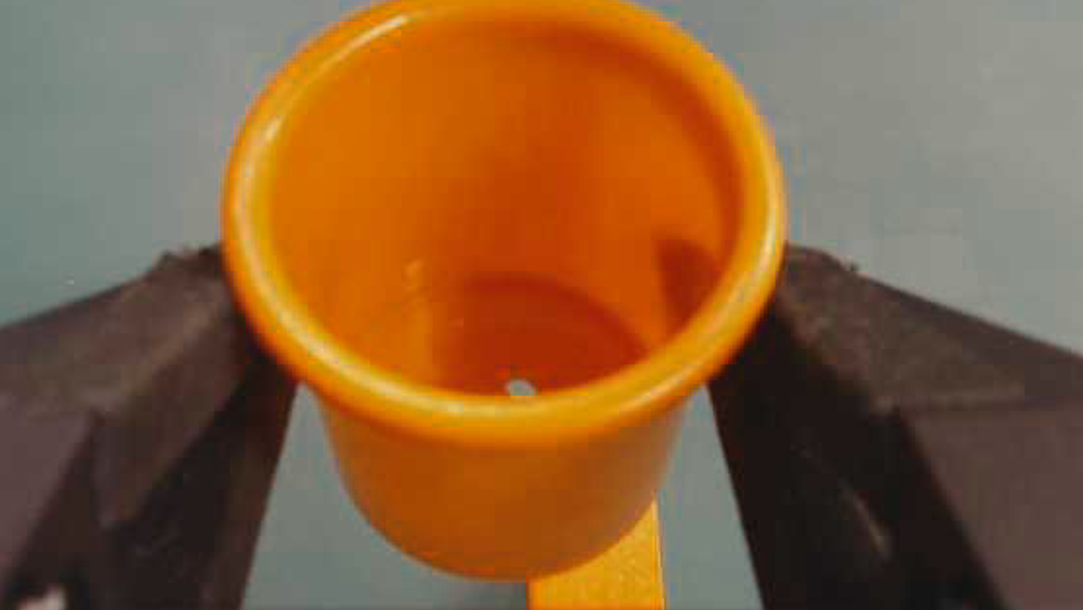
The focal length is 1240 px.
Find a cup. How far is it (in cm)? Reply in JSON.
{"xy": [505, 197], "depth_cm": 15.6}
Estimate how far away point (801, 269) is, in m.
0.12
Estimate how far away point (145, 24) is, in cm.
33.0
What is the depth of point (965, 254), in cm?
27.8
